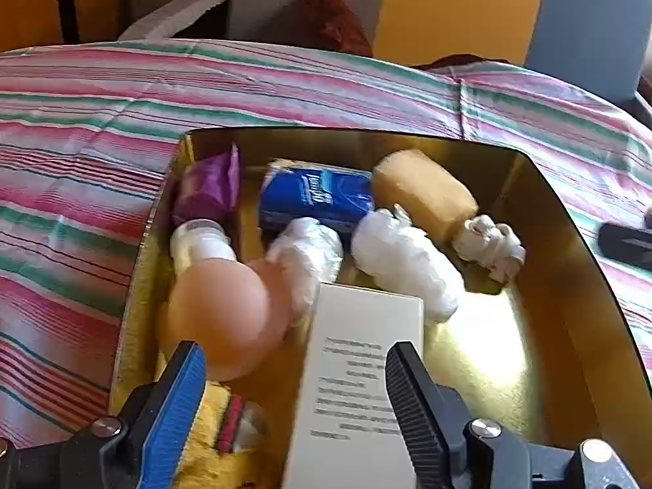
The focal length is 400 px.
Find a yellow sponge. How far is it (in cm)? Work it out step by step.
Position in the image: (406, 179)
Endpoints: (379, 163), (459, 224)
Size in pixels = sqrt((459 - 379)^2 + (224 - 163)^2) = 101 px
Actual size ≈ 6.9 cm
Depth = focal length * actual size / size in pixels = 400 * 6.9 / 101 = 27.3 cm
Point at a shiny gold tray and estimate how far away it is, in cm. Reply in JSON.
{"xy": [544, 356], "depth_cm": 22.7}
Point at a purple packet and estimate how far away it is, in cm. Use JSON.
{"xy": [207, 194], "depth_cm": 24.2}
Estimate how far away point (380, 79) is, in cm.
45.7
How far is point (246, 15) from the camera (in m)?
0.92
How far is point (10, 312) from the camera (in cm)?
22.1
